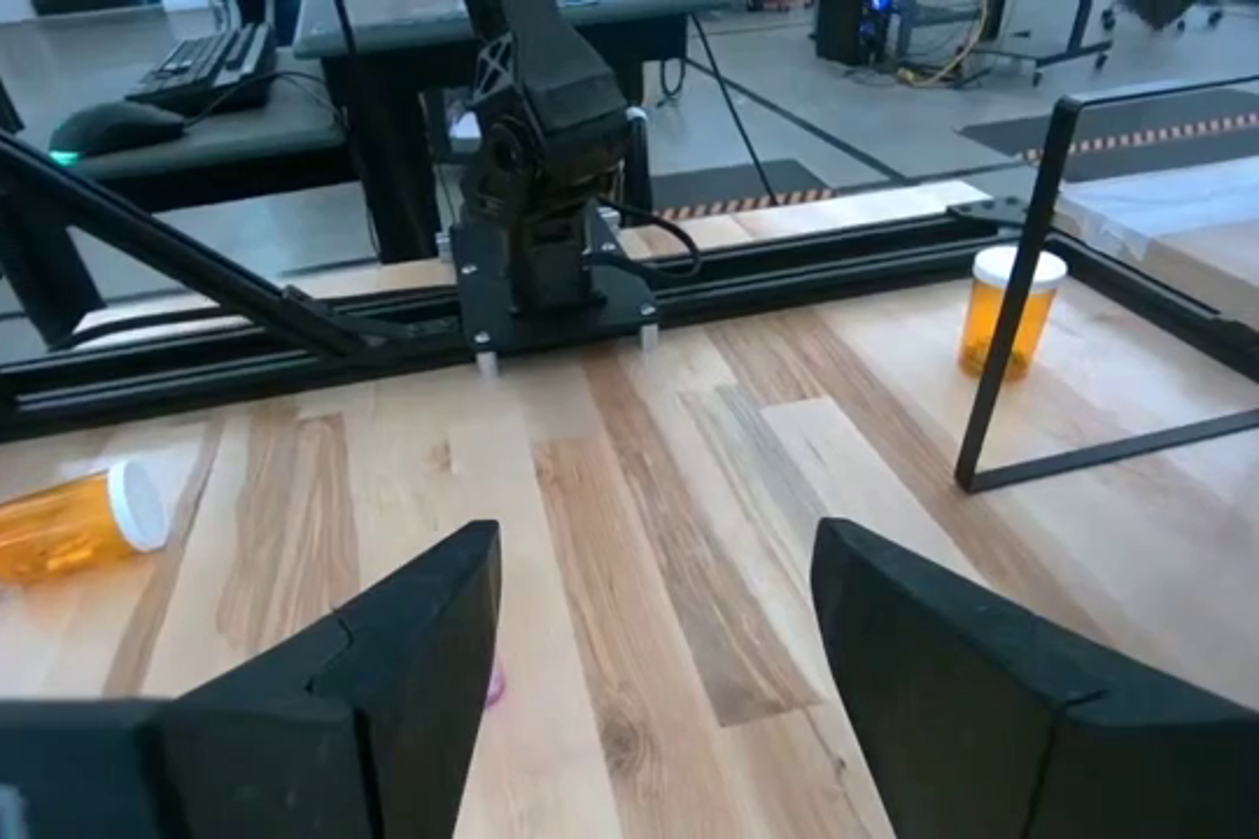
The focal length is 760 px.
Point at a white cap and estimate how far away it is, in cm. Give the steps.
Pixel: (138, 509)
Opposite edges: (116, 463), (154, 548)
Apparent span = sqrt((154 - 116)^2 + (548 - 463)^2) = 93 px
Real span: about 4.5 cm
Distance from the camera = focal length * real span / apparent span = 760 * 4.5 / 93 = 36.8 cm
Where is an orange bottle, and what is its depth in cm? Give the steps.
Pixel: (92, 523)
Opposite edges: (56, 487), (82, 566)
Apparent span = sqrt((82 - 56)^2 + (566 - 487)^2) = 83 px
Real span: about 4.0 cm
Distance from the camera = focal length * real span / apparent span = 760 * 4.0 / 83 = 36.6 cm
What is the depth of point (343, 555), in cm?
35.9
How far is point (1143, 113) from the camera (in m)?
0.266
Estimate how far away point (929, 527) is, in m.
0.348
